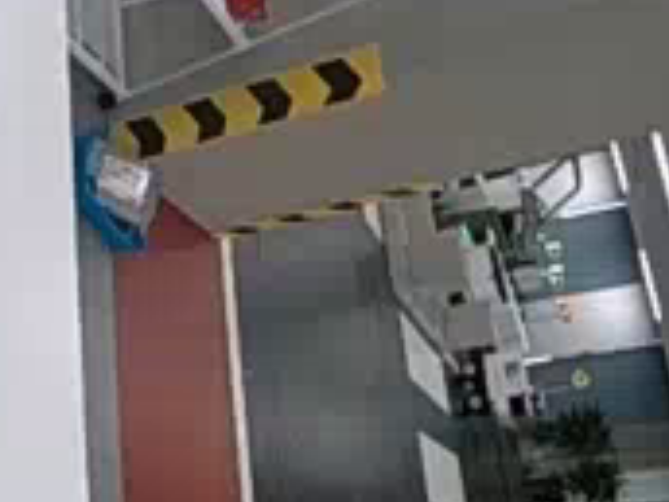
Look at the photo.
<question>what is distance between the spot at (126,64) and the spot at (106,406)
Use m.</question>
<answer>1.021 m.</answer>
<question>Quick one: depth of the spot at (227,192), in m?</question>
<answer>2.731 m.</answer>
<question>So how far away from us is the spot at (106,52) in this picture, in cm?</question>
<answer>235.7 cm.</answer>
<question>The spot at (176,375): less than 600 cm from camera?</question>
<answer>Yes.</answer>
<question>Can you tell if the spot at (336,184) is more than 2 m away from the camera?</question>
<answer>Yes.</answer>
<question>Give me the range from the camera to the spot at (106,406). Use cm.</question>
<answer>209.1 cm.</answer>
